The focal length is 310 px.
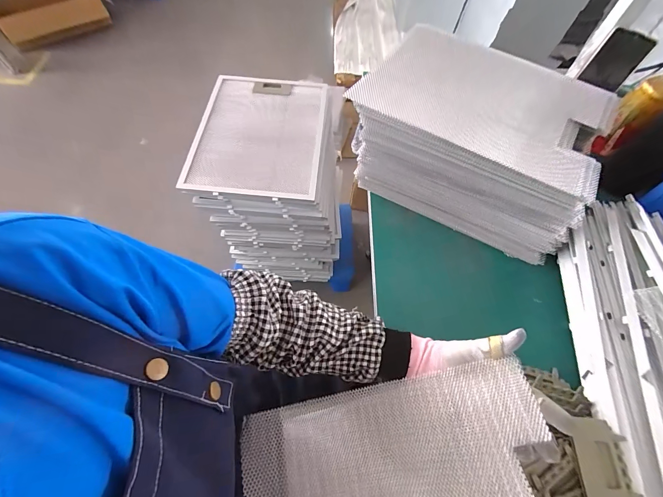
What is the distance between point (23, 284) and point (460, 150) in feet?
1.53

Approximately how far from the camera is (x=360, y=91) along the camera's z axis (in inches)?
19.98

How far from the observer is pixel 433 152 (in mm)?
457

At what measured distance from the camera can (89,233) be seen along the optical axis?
214 millimetres

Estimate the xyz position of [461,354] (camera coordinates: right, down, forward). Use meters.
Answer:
(0.157, 0.129, 0.368)

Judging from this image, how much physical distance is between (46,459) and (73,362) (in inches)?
1.91

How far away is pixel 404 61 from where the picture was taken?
19.49 inches

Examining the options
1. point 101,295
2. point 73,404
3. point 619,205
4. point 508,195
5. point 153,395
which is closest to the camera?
point 73,404

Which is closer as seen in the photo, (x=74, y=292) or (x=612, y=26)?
(x=74, y=292)

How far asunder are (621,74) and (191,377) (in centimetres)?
84.5

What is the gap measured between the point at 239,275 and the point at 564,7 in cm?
186.6

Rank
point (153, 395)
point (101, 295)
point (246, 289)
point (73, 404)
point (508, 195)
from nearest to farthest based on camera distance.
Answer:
1. point (73, 404)
2. point (101, 295)
3. point (153, 395)
4. point (246, 289)
5. point (508, 195)

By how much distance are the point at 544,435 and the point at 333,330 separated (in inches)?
9.86

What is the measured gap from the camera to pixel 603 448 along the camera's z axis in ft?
1.11

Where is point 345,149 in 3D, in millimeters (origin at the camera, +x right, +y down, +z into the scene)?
(89, -623, 1934)

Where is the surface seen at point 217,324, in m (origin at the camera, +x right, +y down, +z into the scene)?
(-0.112, 0.074, 0.298)

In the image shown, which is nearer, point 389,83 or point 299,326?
point 299,326

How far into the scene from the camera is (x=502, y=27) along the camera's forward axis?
1.44 m

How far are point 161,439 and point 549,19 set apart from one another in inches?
79.41

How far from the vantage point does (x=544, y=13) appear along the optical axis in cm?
137.7

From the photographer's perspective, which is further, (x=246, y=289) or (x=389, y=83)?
(x=389, y=83)

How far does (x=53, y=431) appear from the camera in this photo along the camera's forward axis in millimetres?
163

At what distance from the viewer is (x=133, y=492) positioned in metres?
0.19
